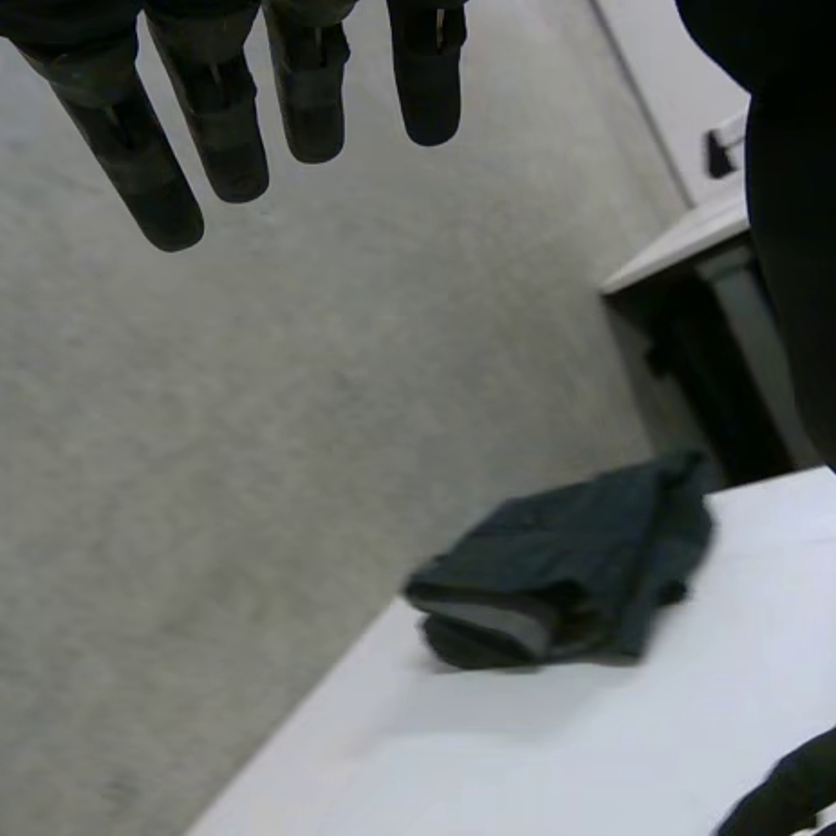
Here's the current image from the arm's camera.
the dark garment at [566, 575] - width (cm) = 25.3
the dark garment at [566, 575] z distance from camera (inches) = 20.7
